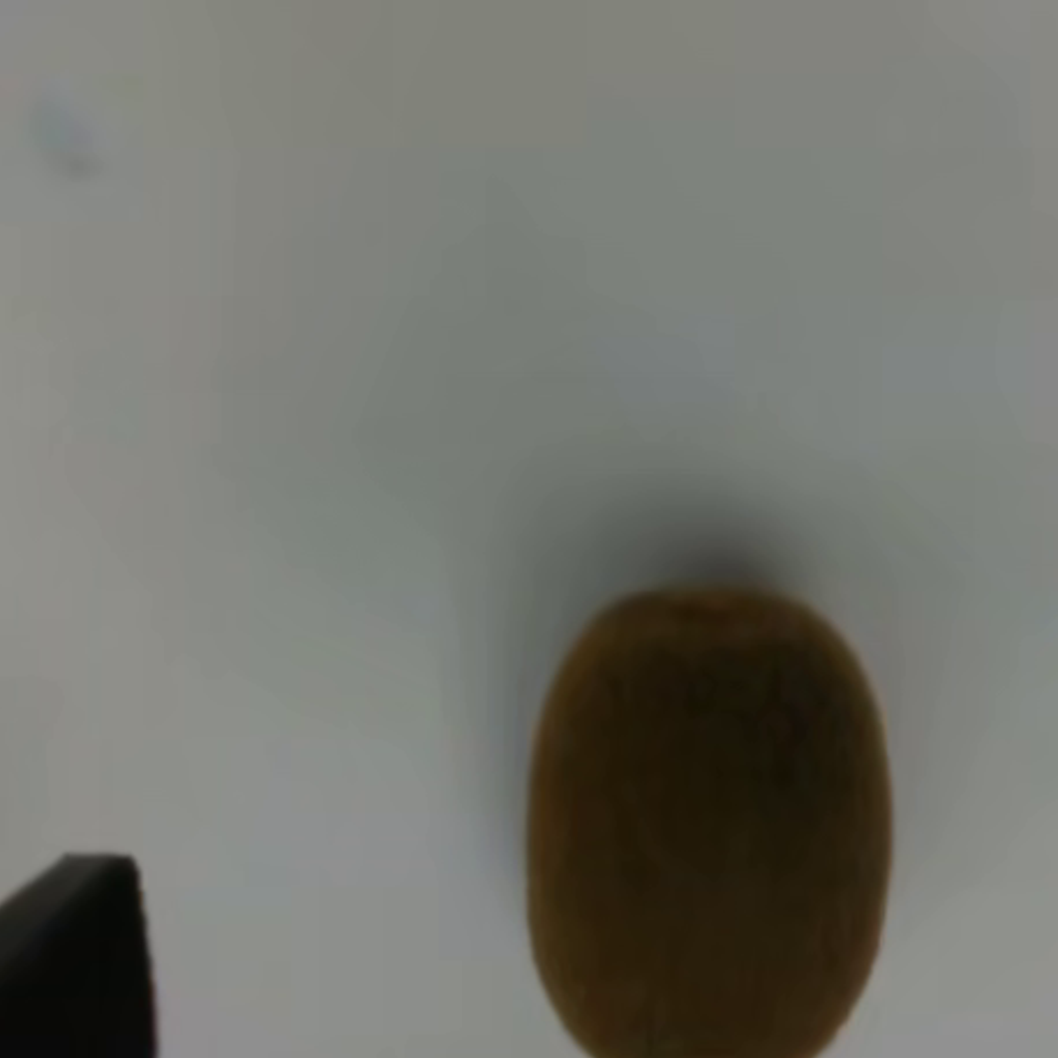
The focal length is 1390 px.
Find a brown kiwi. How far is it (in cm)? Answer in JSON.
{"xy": [708, 848], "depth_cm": 20.4}
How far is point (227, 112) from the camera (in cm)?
20.8
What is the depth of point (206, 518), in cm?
22.1
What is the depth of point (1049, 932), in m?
0.26
